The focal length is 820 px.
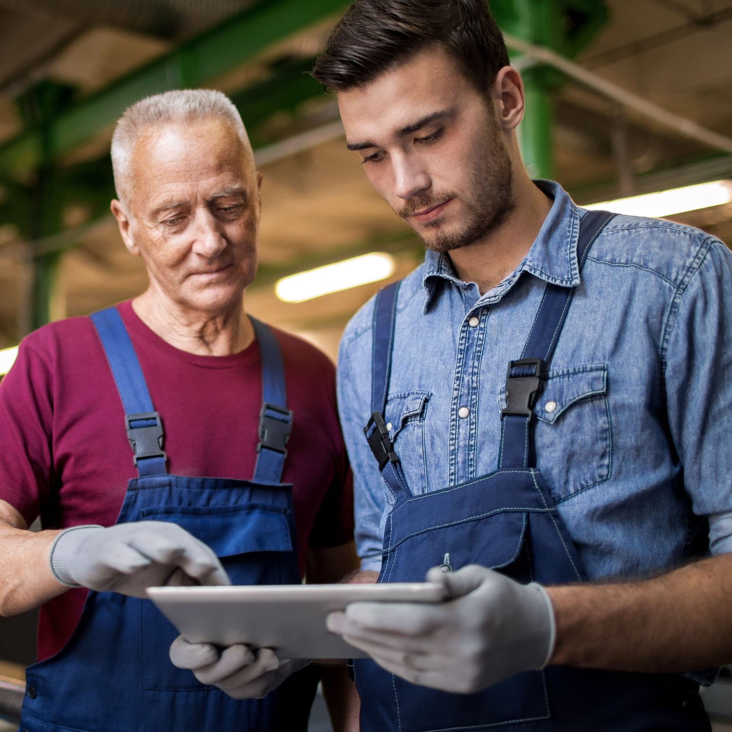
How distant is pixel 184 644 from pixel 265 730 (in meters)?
0.49

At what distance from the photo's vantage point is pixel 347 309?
452 inches

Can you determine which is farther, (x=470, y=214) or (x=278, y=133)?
(x=278, y=133)

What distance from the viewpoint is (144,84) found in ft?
16.4

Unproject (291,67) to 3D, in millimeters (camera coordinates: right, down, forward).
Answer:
(-443, -1784, 4898)

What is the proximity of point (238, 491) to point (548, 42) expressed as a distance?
9.13 ft

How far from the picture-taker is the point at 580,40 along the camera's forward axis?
4.20m

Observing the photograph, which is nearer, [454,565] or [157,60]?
[454,565]

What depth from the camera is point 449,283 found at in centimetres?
162

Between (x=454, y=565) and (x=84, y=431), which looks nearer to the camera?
(x=454, y=565)

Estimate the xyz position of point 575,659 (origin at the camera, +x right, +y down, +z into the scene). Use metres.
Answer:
(0.29, 0.40, 1.13)

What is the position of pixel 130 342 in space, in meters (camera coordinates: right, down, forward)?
(-0.53, -0.05, 1.85)

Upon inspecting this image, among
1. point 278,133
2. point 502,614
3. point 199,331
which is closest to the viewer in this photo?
point 502,614

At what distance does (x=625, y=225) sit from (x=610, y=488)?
47 cm

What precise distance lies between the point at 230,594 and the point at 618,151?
5568 mm

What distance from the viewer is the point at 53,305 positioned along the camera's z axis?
6.41 metres

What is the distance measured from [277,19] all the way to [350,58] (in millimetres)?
3111

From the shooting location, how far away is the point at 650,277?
1.34 metres

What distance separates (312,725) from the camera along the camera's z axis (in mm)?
2707

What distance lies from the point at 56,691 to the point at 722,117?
692 cm

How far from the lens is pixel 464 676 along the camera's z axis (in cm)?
104

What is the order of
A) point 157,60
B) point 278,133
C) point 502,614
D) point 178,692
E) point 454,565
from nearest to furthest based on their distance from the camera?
point 502,614 < point 454,565 < point 178,692 < point 157,60 < point 278,133

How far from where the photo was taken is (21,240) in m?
6.86
